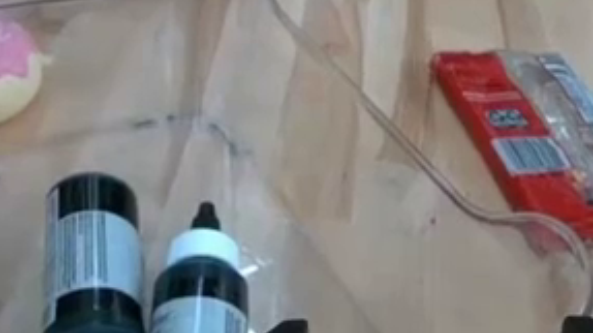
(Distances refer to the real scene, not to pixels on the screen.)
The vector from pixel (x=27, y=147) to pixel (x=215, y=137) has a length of 8.9 centimetres.
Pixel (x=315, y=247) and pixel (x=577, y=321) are 21.9 centimetres apart.
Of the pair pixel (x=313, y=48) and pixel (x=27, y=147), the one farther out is pixel (x=313, y=48).
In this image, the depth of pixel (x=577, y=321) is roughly 9.6 centimetres.
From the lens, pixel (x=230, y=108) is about 38.3 centimetres away.
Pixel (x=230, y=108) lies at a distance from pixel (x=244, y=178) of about 5.6 centimetres.
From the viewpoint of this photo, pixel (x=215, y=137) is 36.3 centimetres away.
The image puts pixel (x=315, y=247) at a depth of 31.2 centimetres.
